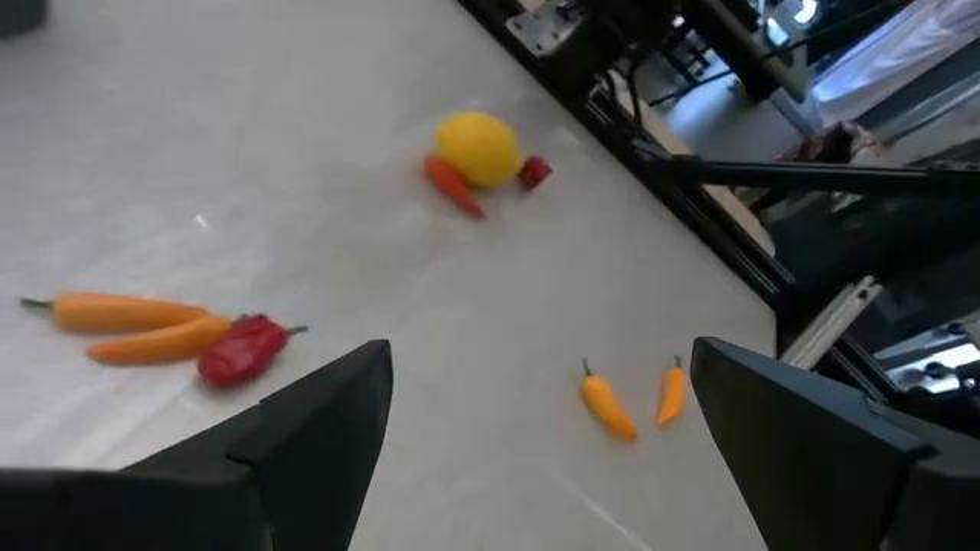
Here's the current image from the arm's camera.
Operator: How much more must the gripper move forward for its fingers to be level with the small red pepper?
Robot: approx. 9.5 centimeters
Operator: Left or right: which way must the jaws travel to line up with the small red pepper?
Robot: left
